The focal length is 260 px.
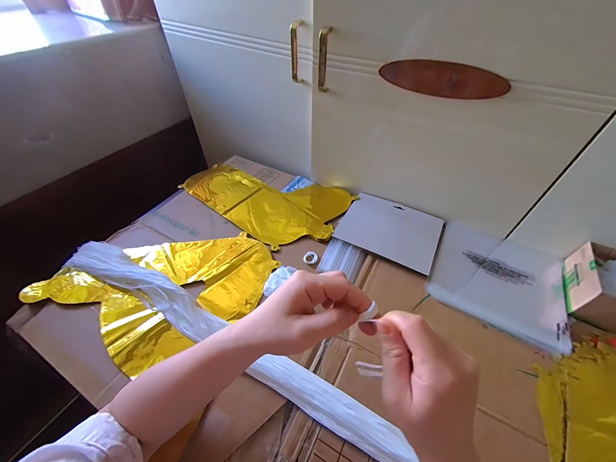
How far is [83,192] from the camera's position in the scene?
825 millimetres

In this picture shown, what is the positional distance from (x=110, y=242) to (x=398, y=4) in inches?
30.69

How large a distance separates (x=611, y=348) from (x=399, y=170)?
482 mm

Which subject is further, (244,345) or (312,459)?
(312,459)

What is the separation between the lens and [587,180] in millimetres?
496

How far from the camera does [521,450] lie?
0.32 m

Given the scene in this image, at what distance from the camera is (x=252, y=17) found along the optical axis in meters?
1.24

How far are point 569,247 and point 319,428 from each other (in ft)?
1.91

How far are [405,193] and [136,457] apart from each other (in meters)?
0.62

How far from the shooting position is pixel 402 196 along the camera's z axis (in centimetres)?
61.6

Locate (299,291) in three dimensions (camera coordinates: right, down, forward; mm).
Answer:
(-7, 48, 208)

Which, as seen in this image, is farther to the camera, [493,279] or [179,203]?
[179,203]

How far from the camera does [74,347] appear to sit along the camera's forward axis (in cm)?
39.6

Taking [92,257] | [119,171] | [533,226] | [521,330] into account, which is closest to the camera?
[521,330]

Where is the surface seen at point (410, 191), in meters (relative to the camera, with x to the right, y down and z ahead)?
(0.243, -0.093, 0.620)

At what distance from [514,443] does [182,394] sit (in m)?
0.40

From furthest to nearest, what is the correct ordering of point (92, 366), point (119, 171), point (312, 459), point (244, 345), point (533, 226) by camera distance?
point (119, 171), point (533, 226), point (92, 366), point (312, 459), point (244, 345)

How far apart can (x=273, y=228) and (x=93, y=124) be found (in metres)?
0.77

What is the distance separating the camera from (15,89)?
582mm

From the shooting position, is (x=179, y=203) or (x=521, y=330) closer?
(x=521, y=330)

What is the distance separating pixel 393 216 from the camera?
1.935ft

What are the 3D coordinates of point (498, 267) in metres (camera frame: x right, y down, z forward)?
(0.368, 0.071, 0.504)

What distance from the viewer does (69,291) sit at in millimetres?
458
